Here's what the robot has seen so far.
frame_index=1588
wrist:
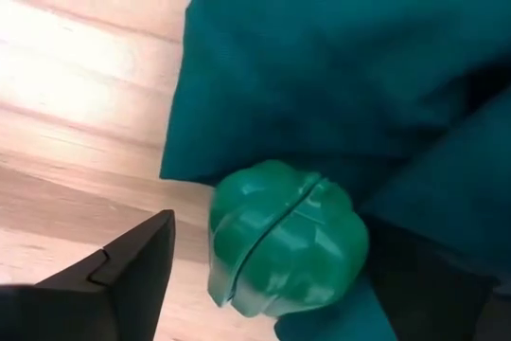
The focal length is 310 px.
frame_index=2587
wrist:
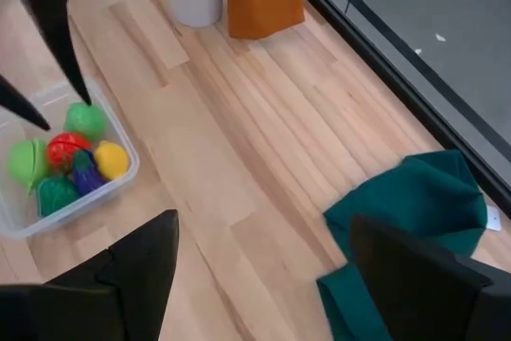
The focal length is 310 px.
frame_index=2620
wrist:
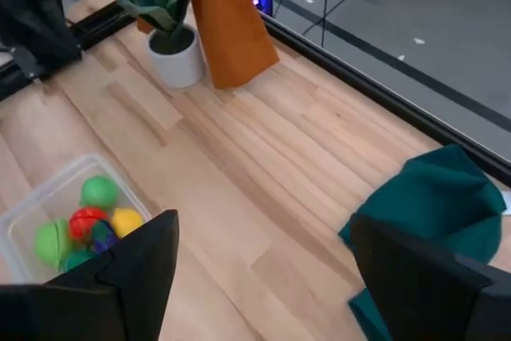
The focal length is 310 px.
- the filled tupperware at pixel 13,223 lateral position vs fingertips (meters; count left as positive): 0.315
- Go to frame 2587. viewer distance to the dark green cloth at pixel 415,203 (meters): 0.402
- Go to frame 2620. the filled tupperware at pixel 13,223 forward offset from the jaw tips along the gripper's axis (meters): 0.273
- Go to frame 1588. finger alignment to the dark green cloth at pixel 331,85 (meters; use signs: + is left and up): (-0.019, 0.048)
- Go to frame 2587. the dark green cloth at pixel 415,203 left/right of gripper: right
